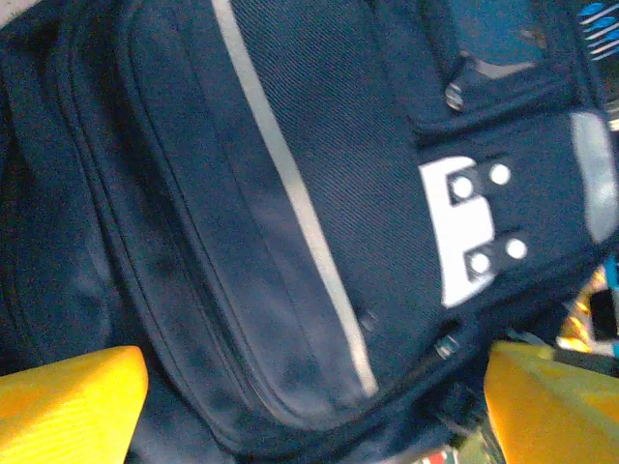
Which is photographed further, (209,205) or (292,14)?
(292,14)

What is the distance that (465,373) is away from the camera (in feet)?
0.825

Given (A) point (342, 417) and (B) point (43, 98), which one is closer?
(B) point (43, 98)

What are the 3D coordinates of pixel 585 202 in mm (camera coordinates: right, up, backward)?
(196, 21, -264)

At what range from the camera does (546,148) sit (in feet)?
0.824

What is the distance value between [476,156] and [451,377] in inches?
5.66

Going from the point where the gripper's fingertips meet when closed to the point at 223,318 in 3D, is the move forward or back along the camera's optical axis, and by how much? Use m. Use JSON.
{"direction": "forward", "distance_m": 0.058}

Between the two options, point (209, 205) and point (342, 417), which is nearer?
point (209, 205)

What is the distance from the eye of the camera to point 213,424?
156 millimetres

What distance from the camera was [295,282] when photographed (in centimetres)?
17.1

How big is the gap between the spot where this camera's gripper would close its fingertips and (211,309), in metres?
0.071

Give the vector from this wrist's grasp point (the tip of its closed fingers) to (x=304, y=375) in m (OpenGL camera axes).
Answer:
(-0.004, -0.030, -0.075)

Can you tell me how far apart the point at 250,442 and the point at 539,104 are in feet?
0.894

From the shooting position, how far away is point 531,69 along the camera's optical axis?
0.253 metres

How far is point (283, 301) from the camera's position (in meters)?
0.166

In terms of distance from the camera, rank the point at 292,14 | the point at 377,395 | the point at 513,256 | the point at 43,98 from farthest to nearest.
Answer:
the point at 513,256, the point at 377,395, the point at 292,14, the point at 43,98

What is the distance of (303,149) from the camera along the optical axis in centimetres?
17.7

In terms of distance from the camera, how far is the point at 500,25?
24.6cm

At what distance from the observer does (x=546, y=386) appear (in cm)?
7.1

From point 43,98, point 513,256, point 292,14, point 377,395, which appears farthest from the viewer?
point 513,256

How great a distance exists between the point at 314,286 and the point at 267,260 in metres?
0.028

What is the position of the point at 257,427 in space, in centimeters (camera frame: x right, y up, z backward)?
(-2.2, -8.5, -16.2)

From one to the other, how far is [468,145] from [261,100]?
5.41 inches

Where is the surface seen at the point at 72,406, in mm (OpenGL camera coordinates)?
(-43, -32, -67)

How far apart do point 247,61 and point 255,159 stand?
1.62 inches

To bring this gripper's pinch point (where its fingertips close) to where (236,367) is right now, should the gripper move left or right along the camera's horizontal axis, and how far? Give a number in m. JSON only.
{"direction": "left", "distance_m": 0.031}

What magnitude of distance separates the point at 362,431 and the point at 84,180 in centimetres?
18.0
